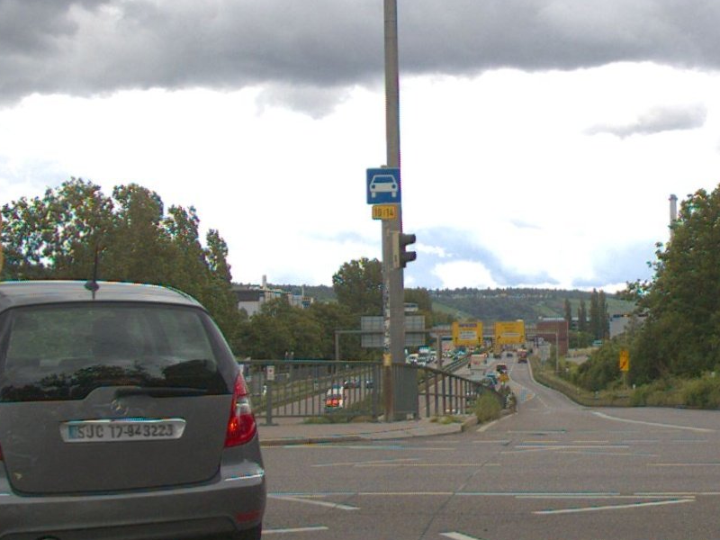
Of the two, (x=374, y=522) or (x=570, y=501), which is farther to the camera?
(x=570, y=501)

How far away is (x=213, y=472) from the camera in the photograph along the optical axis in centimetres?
738

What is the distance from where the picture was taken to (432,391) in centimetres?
3007

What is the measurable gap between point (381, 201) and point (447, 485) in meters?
12.9

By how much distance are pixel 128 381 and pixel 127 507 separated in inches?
22.5

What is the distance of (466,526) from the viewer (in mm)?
9570

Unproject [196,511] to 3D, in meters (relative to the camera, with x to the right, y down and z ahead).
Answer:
(-0.78, 1.11, 7.18)

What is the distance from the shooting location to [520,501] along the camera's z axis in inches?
441

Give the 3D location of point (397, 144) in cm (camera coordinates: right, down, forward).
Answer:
(72, -229, 2793)

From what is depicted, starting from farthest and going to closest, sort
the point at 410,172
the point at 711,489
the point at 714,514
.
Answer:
the point at 410,172
the point at 711,489
the point at 714,514

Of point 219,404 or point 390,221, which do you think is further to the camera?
point 390,221

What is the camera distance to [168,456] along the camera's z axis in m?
7.32

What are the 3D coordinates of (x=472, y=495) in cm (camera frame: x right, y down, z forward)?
(90, 173, 1168)

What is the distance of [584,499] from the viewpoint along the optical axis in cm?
1121

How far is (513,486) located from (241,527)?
5.30 metres

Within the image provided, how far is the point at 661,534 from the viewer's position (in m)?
8.95

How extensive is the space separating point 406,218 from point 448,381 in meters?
7.85

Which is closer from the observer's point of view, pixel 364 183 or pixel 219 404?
pixel 219 404

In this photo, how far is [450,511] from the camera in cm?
1061

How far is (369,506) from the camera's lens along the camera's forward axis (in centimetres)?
1103

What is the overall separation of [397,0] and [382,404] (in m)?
7.71

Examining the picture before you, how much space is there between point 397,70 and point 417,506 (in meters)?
18.0

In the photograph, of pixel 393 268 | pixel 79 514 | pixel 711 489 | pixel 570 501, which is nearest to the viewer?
pixel 79 514
